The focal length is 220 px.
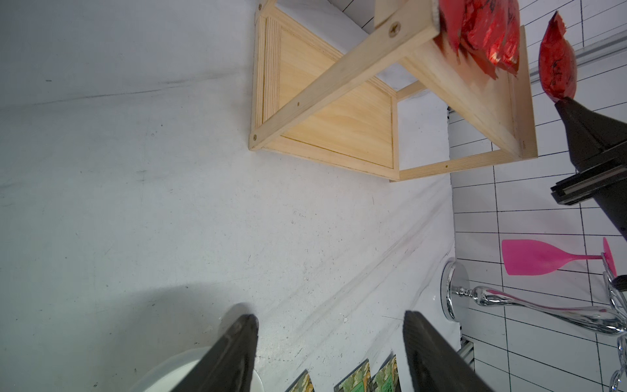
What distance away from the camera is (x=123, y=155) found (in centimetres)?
19.8

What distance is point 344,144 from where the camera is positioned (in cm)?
35.9

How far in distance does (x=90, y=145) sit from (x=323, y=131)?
25.0 centimetres

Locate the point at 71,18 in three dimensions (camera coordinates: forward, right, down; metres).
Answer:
(0.184, -0.212, -0.140)

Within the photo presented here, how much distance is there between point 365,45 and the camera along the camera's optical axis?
132 mm

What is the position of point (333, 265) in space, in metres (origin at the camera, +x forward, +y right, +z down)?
(0.352, 0.015, 0.102)

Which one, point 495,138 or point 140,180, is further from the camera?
point 495,138

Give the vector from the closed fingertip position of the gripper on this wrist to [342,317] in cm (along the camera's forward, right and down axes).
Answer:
(25.9, 2.8, 13.1)

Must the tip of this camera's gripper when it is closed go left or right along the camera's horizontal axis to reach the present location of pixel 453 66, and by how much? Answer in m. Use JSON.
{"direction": "right", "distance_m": 0.090}

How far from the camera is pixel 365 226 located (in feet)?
1.348

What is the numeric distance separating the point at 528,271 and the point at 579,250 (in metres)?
0.146

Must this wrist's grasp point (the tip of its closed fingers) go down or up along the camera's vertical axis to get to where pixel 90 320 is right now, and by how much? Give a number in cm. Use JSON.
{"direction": "down", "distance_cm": 4.3}

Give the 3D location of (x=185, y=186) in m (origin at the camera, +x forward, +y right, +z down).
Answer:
(0.228, -0.144, -0.011)

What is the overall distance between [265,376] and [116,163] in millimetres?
269

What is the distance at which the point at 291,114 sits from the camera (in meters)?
0.197

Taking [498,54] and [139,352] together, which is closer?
[498,54]

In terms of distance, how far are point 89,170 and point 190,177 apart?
0.238 feet

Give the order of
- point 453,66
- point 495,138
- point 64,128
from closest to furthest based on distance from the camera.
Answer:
point 453,66
point 64,128
point 495,138

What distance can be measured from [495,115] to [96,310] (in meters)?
0.398

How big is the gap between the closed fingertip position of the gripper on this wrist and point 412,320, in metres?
0.036

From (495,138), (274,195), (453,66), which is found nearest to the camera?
(453,66)

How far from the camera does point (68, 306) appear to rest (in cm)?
17.0

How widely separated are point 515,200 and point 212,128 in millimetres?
756

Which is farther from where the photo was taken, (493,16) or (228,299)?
(228,299)

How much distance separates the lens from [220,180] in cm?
25.0

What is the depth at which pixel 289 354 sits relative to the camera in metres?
0.289

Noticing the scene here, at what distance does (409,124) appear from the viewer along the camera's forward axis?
0.550 meters
